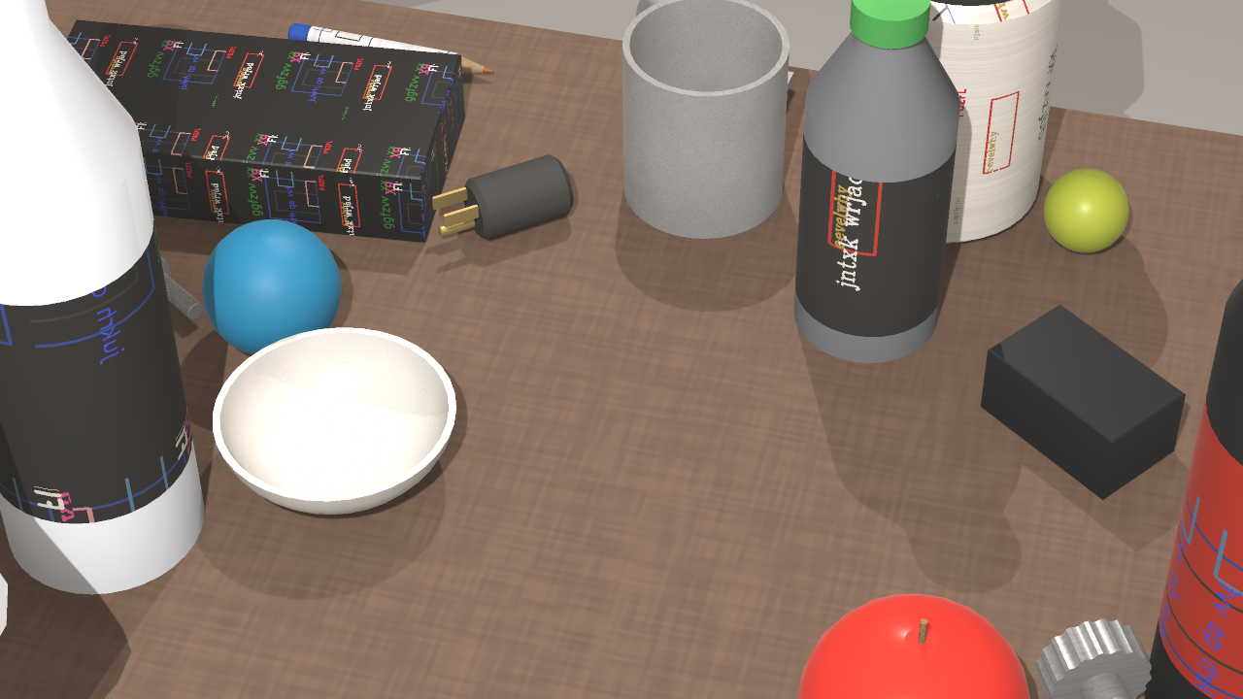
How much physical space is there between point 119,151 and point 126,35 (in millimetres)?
317

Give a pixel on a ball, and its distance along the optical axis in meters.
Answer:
(1086, 210), 1.091 meters

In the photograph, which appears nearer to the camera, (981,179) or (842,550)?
(842,550)

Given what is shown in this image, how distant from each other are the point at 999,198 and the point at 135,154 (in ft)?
1.30

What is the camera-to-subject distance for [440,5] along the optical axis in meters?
2.37

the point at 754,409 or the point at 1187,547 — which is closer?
the point at 1187,547

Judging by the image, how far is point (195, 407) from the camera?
105.3cm

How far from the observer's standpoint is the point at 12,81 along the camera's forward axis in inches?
32.88

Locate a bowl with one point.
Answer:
[334,419]

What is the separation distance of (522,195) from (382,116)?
0.240 ft

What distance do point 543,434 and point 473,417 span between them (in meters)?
0.03

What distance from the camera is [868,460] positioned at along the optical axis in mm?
1029

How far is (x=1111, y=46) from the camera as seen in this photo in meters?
2.32

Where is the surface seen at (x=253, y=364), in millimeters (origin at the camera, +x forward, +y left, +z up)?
(1032, 147, -6)

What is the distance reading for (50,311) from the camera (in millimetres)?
880

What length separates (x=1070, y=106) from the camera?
225.7 cm

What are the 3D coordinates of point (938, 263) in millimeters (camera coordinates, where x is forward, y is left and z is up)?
(1050, -129, 35)

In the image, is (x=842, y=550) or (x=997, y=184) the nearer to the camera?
(x=842, y=550)

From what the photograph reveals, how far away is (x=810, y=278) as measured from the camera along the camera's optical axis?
1055mm
